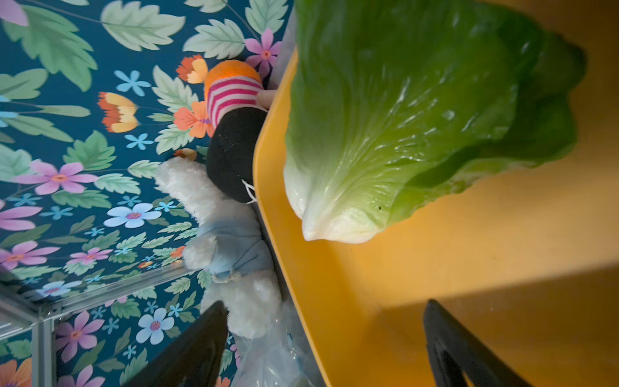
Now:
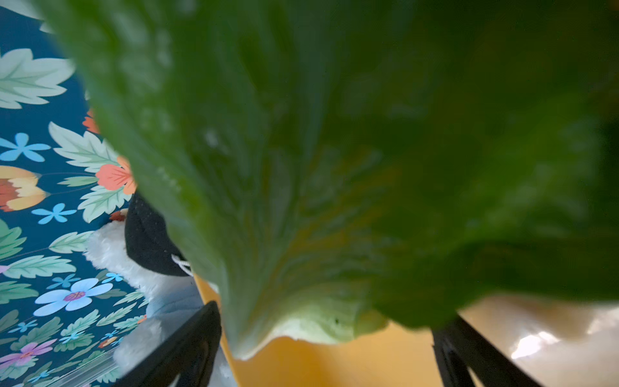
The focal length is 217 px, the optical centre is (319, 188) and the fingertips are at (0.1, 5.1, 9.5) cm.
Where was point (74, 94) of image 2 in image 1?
[177, 45]
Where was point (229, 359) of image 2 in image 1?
[280, 254]
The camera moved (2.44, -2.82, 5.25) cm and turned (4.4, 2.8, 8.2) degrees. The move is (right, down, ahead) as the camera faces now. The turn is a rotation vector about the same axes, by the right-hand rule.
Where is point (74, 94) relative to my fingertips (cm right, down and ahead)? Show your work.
In image 1: (177, 45)
Lens distortion: small
Without the rotation = (177, 45) rotated by (-4.4, -2.8, -8.2) degrees = (150, 85)
Shift in x = 150 - 74 = 76 px
Pixels from centre = 150 - 319 = -169 px
Depth = (focal length * move right - pixels from centre * move ahead) / shift = (217 * 2.44 - (-169) * 5.25) / 76 = (529.48 - (-887.25)) / 76 = 1416.73 / 76 = 18.6 cm
Right of the camera: about -21.2 cm
Down from the camera: about -7.6 cm
From the fingertips = (right, down, depth) - fingertips = (-21.2, -7.6, 18.6) - (0.1, 5.1, 9.5) = (-21.3, -12.7, 9.1) cm
Between the fingers? no
